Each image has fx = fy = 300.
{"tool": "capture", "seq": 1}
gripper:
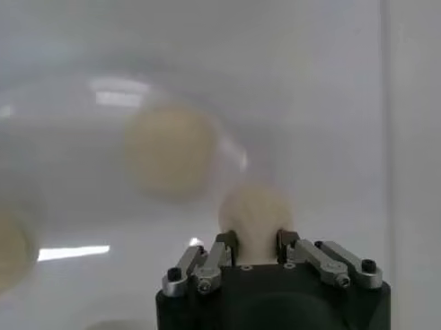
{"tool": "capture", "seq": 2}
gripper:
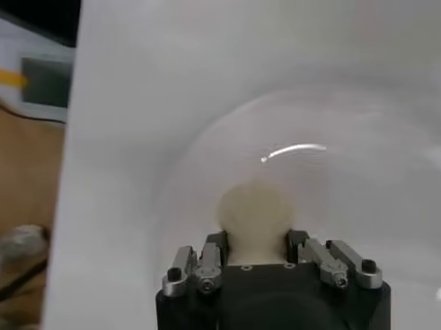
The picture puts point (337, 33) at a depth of thirty centimetres.
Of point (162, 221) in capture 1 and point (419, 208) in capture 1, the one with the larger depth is point (419, 208) in capture 1.
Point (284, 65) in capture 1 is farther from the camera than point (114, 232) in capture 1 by six centimetres.
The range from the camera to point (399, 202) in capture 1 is forty-one centimetres.
